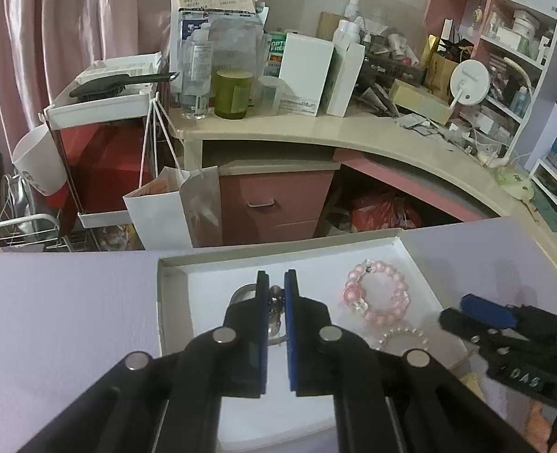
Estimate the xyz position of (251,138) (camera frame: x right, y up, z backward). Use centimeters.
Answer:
(-5.3, 17.3, -53.7)

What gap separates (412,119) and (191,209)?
69.0 centimetres

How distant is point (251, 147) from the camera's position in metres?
0.645

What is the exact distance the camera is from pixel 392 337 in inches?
10.28

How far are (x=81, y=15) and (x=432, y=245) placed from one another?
0.990 metres

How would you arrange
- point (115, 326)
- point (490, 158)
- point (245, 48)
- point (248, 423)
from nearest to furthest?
point (248, 423) < point (115, 326) < point (245, 48) < point (490, 158)

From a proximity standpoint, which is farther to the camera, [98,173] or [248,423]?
[98,173]

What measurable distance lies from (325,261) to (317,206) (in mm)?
482

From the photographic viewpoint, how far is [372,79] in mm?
790

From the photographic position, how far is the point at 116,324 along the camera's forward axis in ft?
0.734

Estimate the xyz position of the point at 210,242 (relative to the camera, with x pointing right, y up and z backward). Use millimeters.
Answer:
(-163, -39, -662)

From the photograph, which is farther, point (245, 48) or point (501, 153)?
point (501, 153)

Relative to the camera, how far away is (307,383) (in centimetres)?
6.7

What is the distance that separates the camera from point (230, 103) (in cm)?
52.8

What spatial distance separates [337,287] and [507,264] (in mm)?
344

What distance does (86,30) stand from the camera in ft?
1.674

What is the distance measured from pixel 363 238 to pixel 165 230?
1.228ft

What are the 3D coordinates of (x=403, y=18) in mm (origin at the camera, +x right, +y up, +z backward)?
(463, 754, -758)

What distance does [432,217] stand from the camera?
36.63 inches

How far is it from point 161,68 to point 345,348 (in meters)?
0.694

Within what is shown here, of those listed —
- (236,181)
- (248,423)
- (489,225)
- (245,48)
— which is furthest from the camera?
(236,181)

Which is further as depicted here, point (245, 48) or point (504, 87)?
point (504, 87)

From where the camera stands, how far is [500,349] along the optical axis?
0.404 feet
